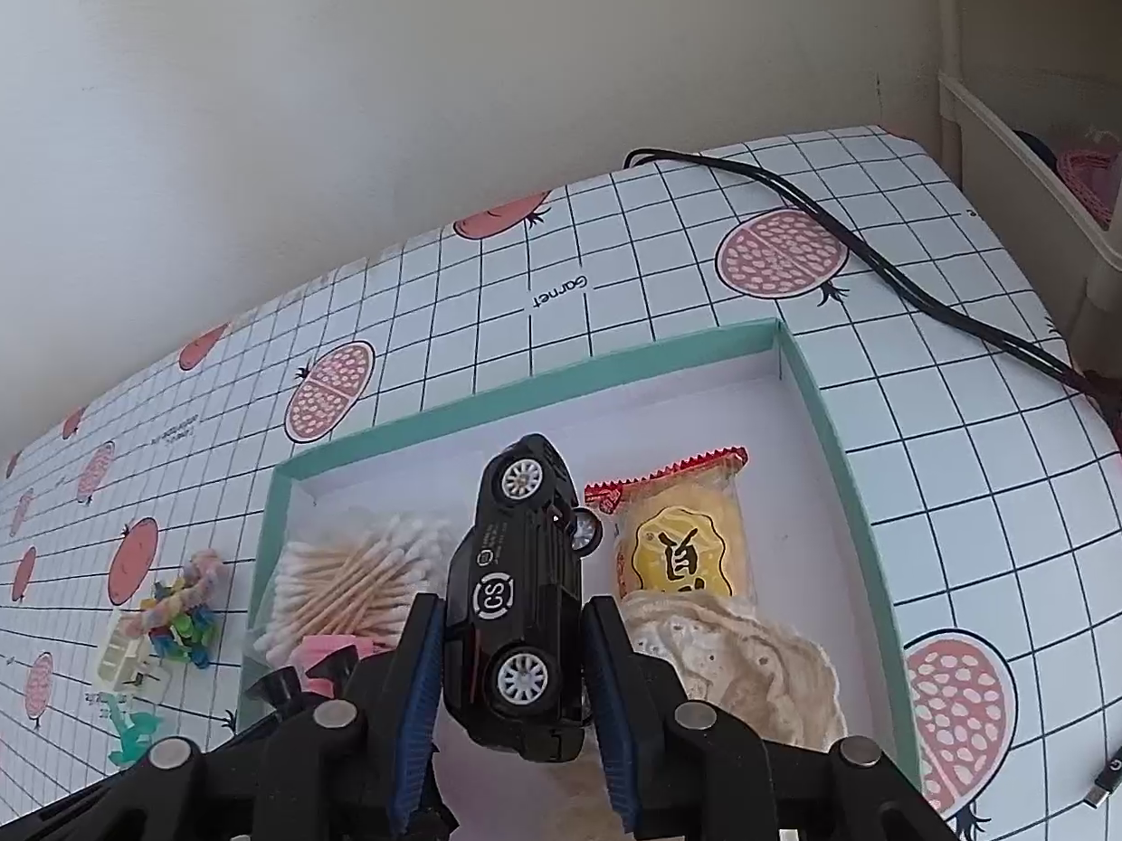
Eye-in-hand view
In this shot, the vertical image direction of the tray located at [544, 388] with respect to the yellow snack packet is up.
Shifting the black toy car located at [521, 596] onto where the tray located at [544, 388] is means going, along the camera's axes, 0.01 m to the right, 0.06 m up and 0.11 m forward.
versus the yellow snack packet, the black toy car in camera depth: closer
